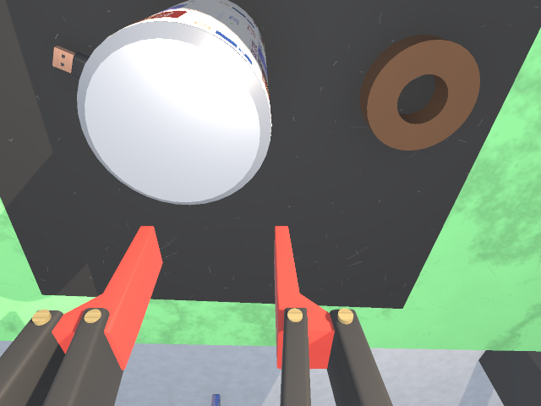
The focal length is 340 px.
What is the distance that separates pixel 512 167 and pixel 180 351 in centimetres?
165.9

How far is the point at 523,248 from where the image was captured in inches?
12.63

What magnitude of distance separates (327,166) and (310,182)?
0.019 meters

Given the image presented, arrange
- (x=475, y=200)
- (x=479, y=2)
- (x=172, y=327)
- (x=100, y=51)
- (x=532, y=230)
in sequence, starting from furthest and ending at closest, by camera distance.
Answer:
(x=172, y=327), (x=532, y=230), (x=475, y=200), (x=479, y=2), (x=100, y=51)

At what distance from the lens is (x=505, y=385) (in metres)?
1.550

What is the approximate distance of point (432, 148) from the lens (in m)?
0.257

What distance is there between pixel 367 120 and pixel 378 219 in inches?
3.98

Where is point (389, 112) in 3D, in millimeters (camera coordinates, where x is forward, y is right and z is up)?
(220, 77, 59)

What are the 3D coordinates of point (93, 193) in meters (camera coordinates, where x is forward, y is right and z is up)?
(0.271, -0.142, 0.008)

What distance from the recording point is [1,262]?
0.311 metres

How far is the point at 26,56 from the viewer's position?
0.212m

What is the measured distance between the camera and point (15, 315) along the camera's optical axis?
13.95 inches

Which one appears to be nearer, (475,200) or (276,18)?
(276,18)

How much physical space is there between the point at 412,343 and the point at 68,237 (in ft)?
1.276

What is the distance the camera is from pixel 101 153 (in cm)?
11.9

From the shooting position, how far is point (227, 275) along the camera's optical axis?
0.328 metres

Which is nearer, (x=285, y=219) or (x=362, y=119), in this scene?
(x=362, y=119)
